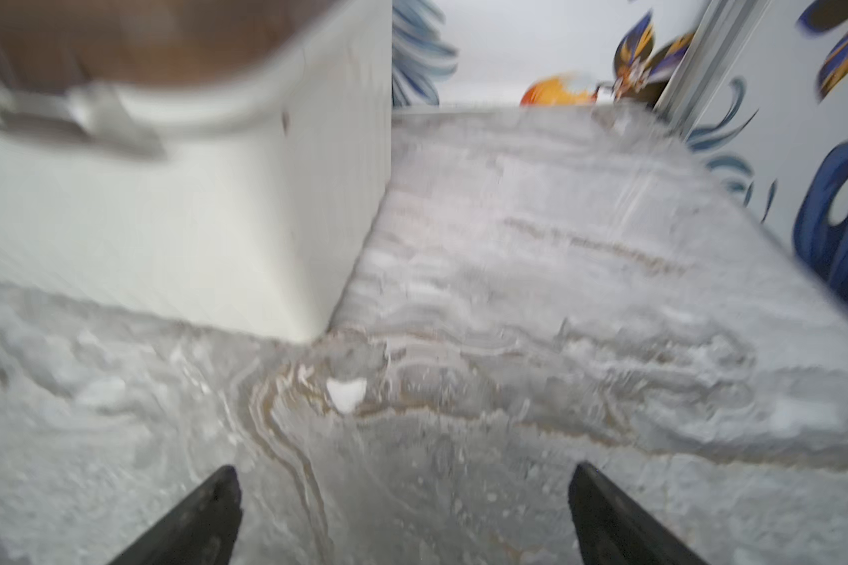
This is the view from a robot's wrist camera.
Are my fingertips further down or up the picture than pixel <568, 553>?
up
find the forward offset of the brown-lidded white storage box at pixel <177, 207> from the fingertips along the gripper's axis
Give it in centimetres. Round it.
6 cm
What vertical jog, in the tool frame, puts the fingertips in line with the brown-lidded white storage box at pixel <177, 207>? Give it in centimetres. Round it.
6 cm up
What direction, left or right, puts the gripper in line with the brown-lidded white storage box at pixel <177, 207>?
left
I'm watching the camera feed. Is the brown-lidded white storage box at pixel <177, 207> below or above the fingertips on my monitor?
above
